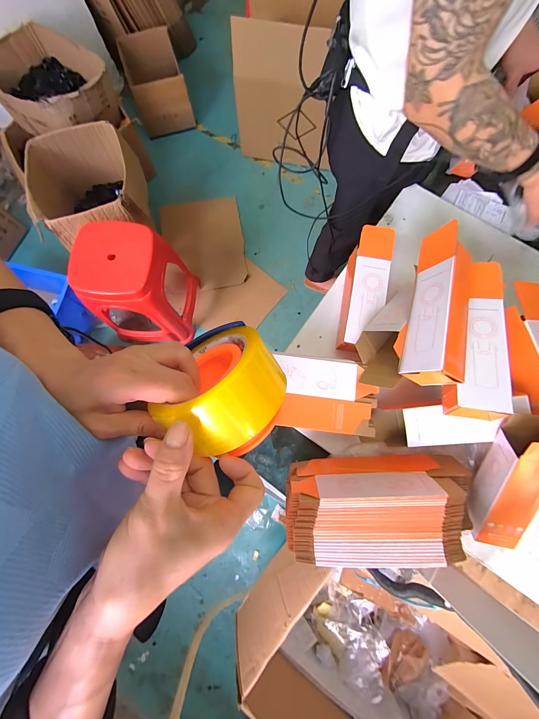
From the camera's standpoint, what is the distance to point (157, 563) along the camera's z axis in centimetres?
16.0

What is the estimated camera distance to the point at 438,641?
0.968 metres

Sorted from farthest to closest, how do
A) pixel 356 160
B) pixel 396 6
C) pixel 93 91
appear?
pixel 93 91 → pixel 356 160 → pixel 396 6

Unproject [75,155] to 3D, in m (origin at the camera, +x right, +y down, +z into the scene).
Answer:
(-0.828, -0.872, 1.211)

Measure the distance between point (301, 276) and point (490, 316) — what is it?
1.035m

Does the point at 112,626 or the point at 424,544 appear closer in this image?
the point at 112,626

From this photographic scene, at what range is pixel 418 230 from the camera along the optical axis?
0.603 metres

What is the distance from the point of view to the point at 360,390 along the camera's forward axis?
1.524ft

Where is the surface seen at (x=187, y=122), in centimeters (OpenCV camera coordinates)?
(-44.9, -130.4, 155.9)

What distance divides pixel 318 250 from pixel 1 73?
1.645 meters

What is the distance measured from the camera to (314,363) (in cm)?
47.4

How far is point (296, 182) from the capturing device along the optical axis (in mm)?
1520

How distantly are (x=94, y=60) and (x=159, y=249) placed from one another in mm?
956

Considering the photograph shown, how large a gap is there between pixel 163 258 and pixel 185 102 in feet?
3.591

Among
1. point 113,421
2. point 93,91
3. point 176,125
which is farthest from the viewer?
point 176,125

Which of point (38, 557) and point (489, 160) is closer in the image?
point (38, 557)

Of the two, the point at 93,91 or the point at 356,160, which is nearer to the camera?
the point at 356,160

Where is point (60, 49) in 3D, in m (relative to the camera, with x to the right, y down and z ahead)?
(-0.894, -1.323, 1.211)

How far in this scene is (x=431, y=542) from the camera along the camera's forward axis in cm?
38.6

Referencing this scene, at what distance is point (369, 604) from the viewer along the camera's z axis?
0.981 meters

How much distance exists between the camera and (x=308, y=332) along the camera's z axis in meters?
0.565

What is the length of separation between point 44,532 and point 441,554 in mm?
452

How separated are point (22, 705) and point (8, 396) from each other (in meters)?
0.179
